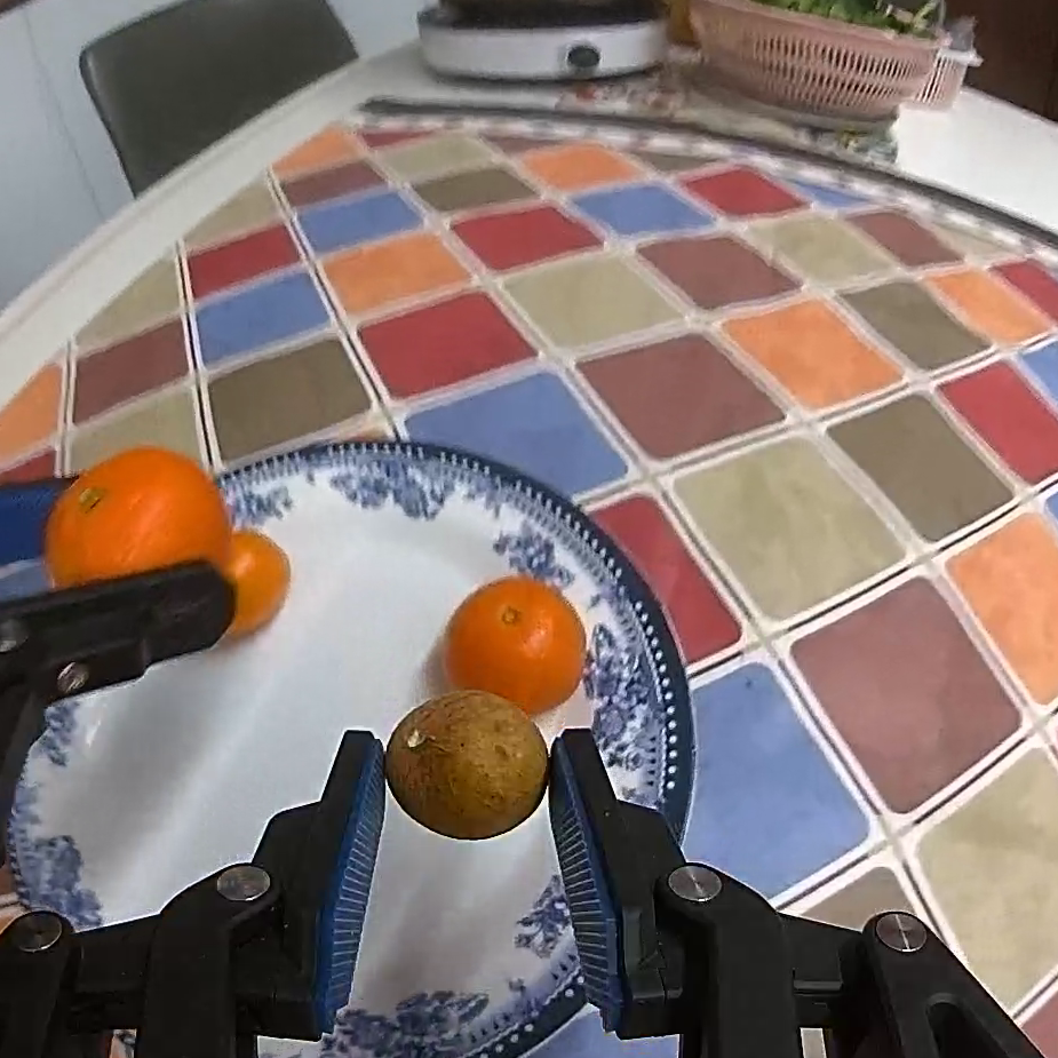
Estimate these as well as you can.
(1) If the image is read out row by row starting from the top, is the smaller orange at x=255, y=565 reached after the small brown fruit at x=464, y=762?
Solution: No
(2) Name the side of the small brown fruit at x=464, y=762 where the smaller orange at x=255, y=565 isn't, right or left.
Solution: Right
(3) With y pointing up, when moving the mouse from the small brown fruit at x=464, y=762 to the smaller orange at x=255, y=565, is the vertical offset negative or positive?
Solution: Positive
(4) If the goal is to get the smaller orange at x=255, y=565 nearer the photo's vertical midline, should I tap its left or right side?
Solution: Left
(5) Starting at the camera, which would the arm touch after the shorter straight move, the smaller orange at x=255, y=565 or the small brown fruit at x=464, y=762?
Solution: The small brown fruit
